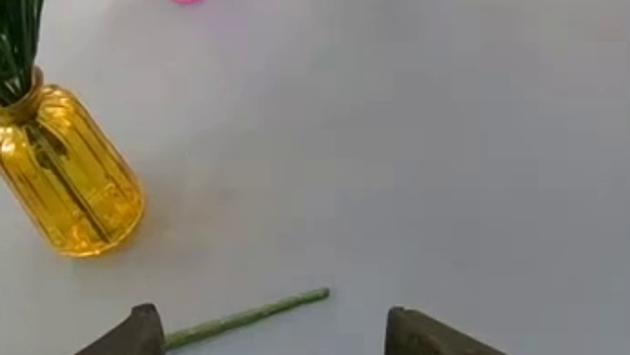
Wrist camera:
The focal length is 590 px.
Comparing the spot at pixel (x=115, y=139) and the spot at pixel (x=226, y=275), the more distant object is the spot at pixel (x=115, y=139).
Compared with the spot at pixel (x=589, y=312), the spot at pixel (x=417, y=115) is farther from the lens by 8.5 cm.
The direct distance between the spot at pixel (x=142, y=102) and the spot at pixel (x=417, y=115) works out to 18.6 cm.
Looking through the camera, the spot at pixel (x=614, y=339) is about 27.7 cm away.
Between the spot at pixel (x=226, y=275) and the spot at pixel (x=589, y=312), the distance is 17.5 cm.
